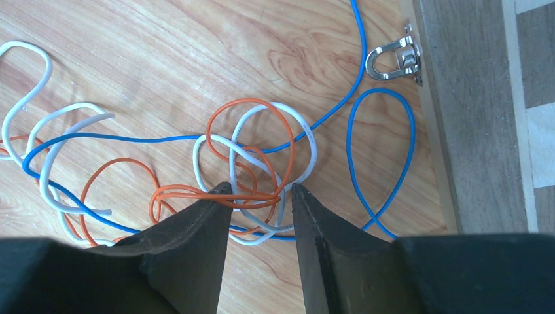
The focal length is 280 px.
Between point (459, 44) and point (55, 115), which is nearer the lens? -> point (459, 44)
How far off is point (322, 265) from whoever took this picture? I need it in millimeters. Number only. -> 69
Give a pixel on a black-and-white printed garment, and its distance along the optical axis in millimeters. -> Not in this picture.
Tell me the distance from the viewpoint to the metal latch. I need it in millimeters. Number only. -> 120
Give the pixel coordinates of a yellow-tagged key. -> Not visible.
